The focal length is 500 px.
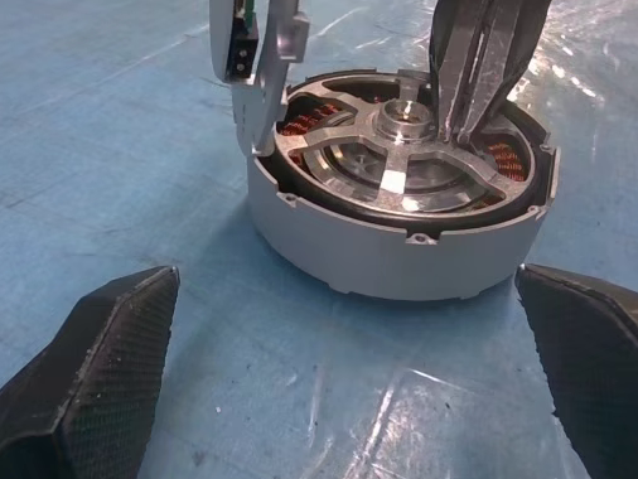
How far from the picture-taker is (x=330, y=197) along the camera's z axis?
0.125 meters

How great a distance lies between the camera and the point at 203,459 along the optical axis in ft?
0.343

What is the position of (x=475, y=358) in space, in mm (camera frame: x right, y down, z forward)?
(40, 31, 129)

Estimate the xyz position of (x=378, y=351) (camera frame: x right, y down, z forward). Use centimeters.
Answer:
(1.5, 2.9, 12.9)

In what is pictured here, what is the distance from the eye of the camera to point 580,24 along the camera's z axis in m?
0.328

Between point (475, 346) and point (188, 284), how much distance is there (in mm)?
80

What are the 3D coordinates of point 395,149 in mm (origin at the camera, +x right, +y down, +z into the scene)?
(21, -25, 139)

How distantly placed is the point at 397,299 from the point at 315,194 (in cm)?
3.4

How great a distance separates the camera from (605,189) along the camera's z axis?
0.609 feet

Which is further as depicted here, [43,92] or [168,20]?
[168,20]

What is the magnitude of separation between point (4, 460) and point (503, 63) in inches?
5.62

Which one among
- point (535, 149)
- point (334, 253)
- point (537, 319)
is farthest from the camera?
point (535, 149)

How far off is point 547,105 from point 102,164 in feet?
0.655

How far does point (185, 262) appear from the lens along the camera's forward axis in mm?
146

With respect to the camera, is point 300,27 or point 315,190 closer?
point 300,27

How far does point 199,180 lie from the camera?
17.7cm

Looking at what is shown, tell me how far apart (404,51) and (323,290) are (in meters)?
0.187

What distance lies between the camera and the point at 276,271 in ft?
0.480

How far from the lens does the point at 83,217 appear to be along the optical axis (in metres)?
0.158

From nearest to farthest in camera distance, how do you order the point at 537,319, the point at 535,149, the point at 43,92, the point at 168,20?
the point at 537,319 < the point at 535,149 < the point at 43,92 < the point at 168,20

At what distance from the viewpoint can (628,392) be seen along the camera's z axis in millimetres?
70

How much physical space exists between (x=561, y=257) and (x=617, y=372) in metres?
0.093

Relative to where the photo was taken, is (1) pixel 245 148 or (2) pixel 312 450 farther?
(1) pixel 245 148
